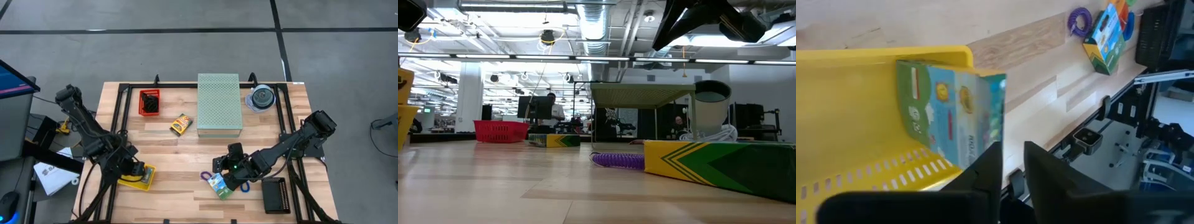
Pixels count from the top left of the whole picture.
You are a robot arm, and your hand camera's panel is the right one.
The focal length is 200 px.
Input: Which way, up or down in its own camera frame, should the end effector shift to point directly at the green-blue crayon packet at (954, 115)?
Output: up
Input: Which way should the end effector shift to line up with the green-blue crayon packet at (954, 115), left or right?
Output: left
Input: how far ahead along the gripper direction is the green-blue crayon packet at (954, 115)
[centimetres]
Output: around 2.5 cm
